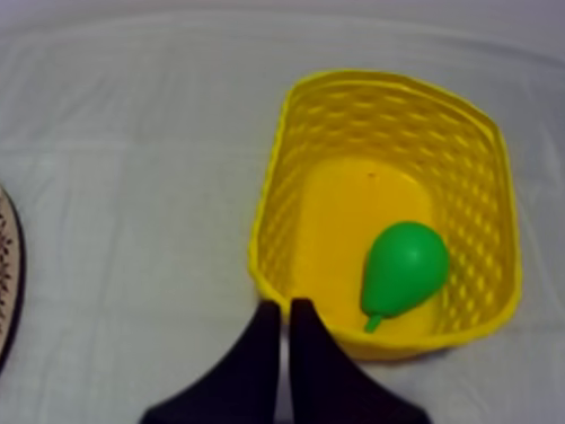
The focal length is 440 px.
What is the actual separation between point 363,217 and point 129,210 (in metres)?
0.207

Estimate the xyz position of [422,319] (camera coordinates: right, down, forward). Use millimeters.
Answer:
(113, 87, 334)

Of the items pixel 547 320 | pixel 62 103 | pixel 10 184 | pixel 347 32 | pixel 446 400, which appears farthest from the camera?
pixel 347 32

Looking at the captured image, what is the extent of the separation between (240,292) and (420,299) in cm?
13.9

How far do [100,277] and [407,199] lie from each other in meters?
0.280

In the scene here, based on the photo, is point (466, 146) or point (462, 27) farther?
point (462, 27)

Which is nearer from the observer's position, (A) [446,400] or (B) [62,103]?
(A) [446,400]

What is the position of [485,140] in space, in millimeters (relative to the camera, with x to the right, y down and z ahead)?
(167, -60, 331)

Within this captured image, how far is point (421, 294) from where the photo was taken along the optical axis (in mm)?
312

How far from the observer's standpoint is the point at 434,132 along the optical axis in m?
0.365

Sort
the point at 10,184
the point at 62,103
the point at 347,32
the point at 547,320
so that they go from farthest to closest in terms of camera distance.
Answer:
1. the point at 347,32
2. the point at 62,103
3. the point at 10,184
4. the point at 547,320

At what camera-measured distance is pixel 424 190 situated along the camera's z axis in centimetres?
39.7

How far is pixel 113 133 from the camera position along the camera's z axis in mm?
413

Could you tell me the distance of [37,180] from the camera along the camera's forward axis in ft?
1.250

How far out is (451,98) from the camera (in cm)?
32.9

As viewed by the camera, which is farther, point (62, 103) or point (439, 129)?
point (62, 103)

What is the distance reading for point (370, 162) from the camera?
409 millimetres

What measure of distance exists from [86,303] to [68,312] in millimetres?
18

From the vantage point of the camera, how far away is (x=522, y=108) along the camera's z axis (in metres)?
0.475

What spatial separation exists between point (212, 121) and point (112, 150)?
4.11 inches

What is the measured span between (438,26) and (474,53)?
61 millimetres

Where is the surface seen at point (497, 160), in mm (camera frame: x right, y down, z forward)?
(170, -41, 316)

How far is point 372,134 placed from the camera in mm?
388
